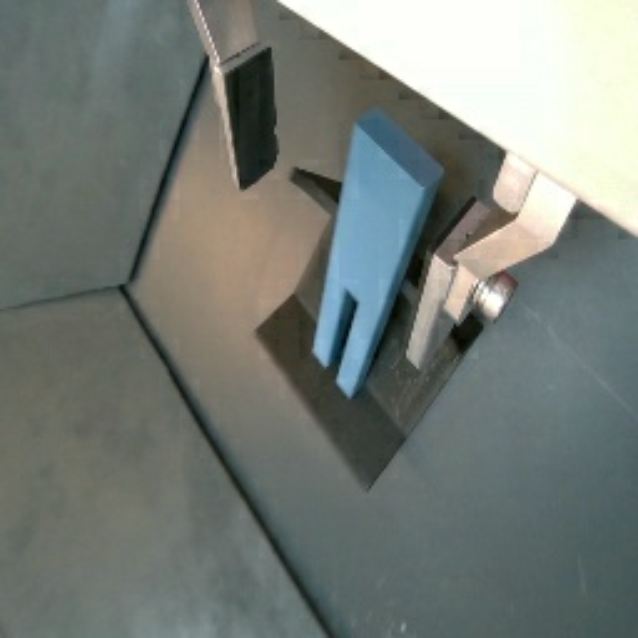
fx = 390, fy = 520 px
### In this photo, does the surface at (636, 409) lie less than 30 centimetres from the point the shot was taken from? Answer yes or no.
Yes

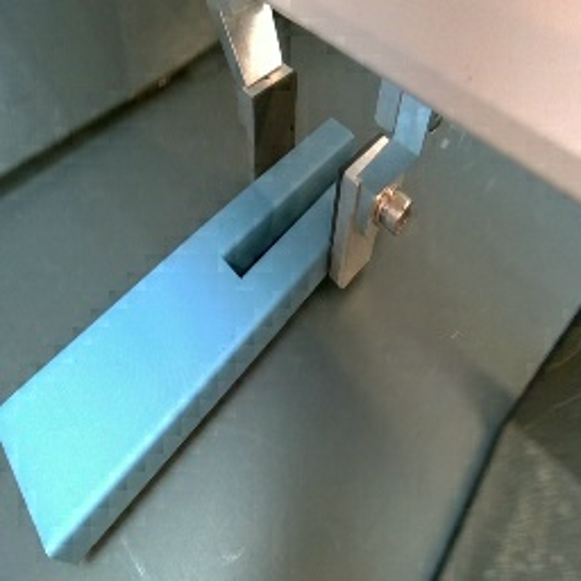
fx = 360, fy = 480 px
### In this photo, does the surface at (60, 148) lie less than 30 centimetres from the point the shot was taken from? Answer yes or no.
Yes

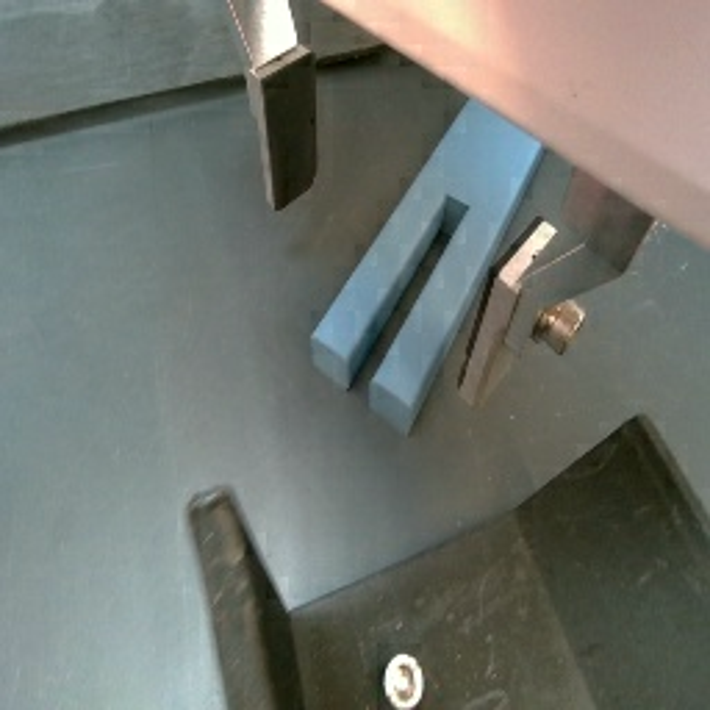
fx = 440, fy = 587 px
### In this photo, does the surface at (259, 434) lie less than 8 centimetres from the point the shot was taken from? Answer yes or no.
No

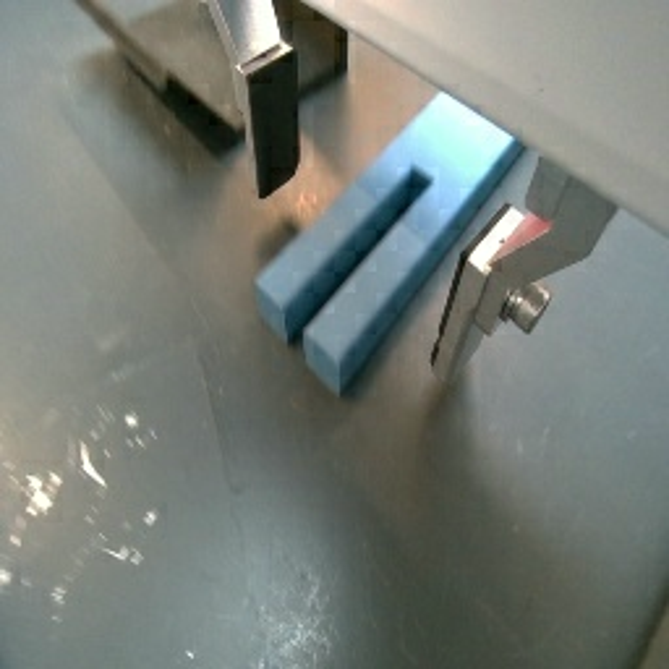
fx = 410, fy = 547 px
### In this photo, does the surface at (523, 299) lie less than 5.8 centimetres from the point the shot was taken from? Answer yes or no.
No

